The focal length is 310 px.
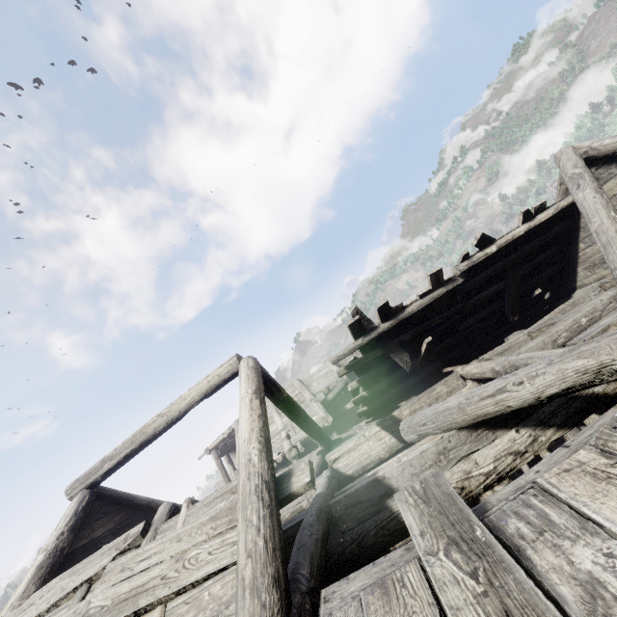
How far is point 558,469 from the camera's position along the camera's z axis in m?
2.24

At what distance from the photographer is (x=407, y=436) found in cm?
523

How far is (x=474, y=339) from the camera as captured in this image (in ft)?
33.2

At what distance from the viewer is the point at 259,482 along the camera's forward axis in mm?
3568

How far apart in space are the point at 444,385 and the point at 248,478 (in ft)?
21.6

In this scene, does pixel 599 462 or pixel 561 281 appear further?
pixel 561 281

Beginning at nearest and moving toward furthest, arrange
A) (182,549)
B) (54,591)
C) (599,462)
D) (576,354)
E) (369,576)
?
(599,462) → (369,576) → (576,354) → (182,549) → (54,591)

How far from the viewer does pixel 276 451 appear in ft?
47.8

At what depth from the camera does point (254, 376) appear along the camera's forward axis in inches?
242

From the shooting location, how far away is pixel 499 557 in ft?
5.92

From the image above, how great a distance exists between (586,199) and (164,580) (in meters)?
9.19

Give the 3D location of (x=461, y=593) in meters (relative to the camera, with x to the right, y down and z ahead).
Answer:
(0.86, 1.61, 1.74)

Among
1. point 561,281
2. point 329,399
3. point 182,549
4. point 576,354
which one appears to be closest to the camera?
point 576,354

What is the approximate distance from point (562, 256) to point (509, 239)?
2882 mm

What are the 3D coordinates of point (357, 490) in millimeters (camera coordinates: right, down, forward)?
(713, 2662, 4520)

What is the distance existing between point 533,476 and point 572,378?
1.31 metres

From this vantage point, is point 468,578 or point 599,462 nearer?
point 468,578

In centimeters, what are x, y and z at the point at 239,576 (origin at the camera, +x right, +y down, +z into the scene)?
(-60, 234, 269)

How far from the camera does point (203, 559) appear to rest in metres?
3.35

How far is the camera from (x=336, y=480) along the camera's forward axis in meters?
6.45

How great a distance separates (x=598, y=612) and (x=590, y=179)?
7.87m

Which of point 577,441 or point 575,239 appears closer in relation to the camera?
point 577,441

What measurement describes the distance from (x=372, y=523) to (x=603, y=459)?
126 inches
